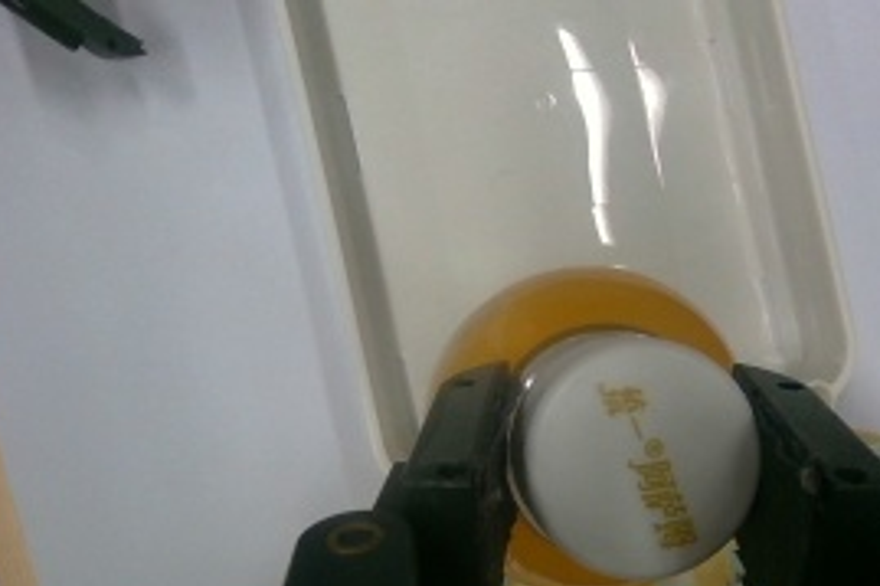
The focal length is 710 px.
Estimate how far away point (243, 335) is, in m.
0.30
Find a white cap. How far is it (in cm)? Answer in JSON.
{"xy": [633, 433], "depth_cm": 9.1}
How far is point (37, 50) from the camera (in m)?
0.28
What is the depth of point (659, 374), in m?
0.09
